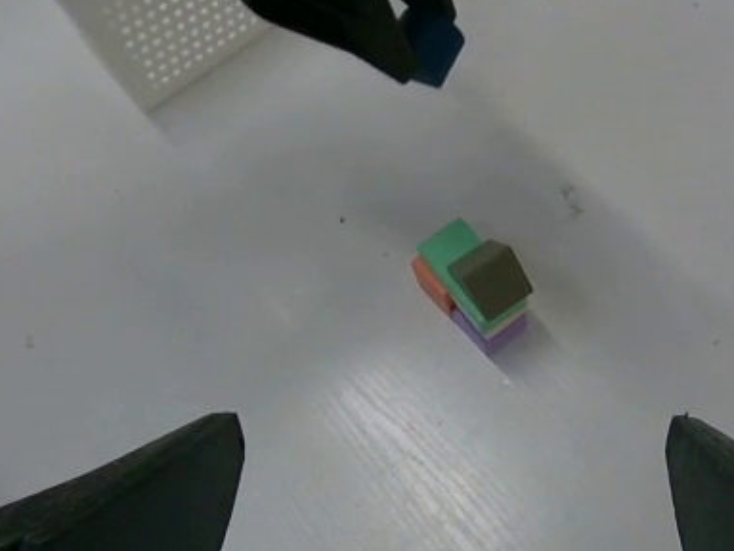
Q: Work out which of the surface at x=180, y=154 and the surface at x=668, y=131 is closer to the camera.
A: the surface at x=668, y=131
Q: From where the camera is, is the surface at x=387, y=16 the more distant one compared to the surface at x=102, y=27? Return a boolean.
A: false
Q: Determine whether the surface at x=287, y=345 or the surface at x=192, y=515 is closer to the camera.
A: the surface at x=192, y=515
